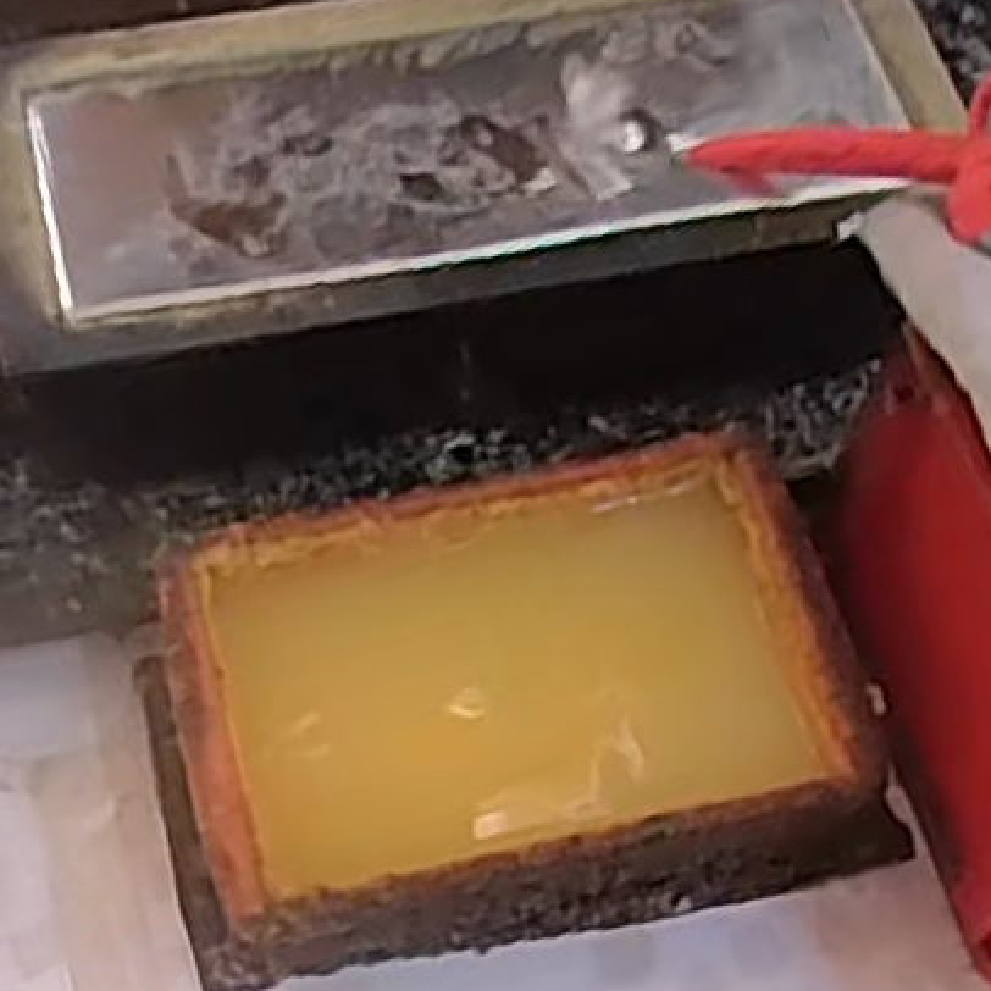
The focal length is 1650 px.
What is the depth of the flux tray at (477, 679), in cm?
52.0
